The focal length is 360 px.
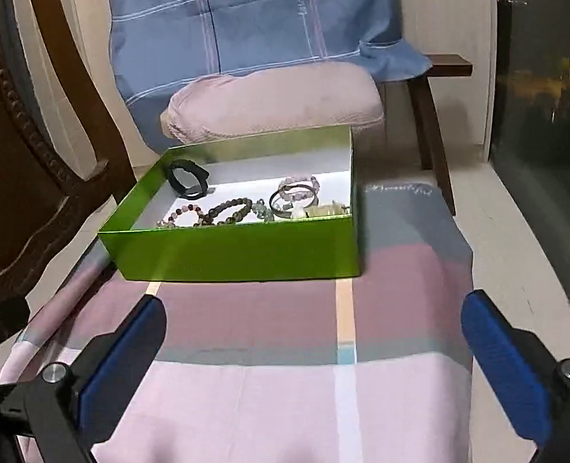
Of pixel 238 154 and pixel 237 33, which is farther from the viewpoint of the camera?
pixel 237 33

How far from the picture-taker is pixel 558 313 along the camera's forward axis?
65.0 centimetres

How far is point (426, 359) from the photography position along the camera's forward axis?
0.244 meters

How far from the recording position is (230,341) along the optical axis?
0.302 metres

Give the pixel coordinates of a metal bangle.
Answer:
[297,192]

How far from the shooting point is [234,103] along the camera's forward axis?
59.2cm

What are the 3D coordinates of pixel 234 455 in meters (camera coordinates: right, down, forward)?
(-0.039, 0.161, 0.217)

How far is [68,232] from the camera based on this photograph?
371mm

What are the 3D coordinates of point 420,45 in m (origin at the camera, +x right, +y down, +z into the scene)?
(0.431, -0.597, 0.974)

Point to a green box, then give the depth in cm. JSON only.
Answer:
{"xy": [235, 250], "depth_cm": 32.9}

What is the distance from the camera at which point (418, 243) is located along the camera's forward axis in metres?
0.340

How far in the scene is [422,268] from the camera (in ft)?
1.036

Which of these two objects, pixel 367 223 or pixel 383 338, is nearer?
pixel 383 338

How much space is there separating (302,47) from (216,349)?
0.968 meters

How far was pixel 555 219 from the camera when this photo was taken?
2.511ft

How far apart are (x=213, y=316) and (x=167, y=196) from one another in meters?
0.239

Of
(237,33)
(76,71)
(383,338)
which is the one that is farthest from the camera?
(237,33)

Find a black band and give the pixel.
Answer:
(186,178)

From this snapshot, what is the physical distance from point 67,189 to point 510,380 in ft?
1.479

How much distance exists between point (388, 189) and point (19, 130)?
1.491ft
